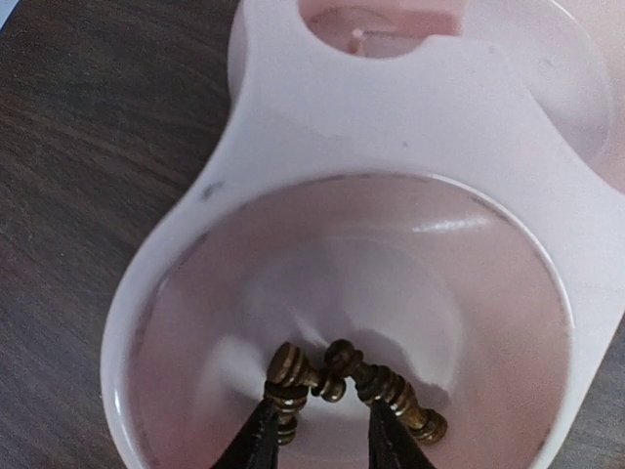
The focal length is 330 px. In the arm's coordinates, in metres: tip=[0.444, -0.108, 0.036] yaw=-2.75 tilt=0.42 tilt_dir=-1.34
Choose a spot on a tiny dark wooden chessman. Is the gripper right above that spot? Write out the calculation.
Tiny dark wooden chessman: pixel (376, 381)
Spot straight below the gripper: (322, 396)
Error right in the image ≈ 0.018 m
Error up in the image ≈ 0.005 m
Image right, in the arm's axes = (cos(yaw), sin(yaw)) = (cos(-2.75), sin(-2.75)) = (-0.924, -0.382)
Image up, in the arm's axes = (-sin(yaw), cos(yaw)) = (0.382, -0.924)
Move = error right * image right + error up * image up = 0.018 * (-0.924, -0.382) + 0.005 * (0.382, -0.924) = (-0.015, -0.011) m
Target = tip + move = (0.444, -0.108) + (-0.015, -0.011) = (0.429, -0.119) m
Distance to move = sqrt((-0.015)^2 + (-0.011)^2) = 0.019 m
Lined up (within 0.02 m)? 0.019 < 0.02, so yes
